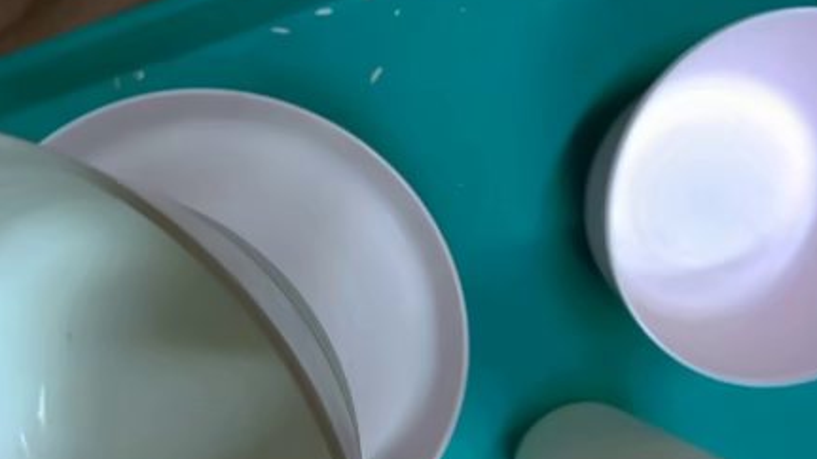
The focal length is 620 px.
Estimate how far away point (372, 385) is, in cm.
24.4
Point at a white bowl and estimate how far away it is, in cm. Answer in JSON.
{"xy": [19, 380], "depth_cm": 13.3}
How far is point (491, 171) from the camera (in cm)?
23.5
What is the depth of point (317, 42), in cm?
22.4
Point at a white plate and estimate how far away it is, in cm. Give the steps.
Position in the image: (378, 262)
Opposite edges: (159, 93), (461, 404)
Span in pixels = sqrt((461 - 159)^2 + (404 - 93)^2) = 434 px
Actual span: about 15.3 cm
Distance from the camera = focal length * actual span / span in pixels = 620 * 15.3 / 434 = 21.9 cm
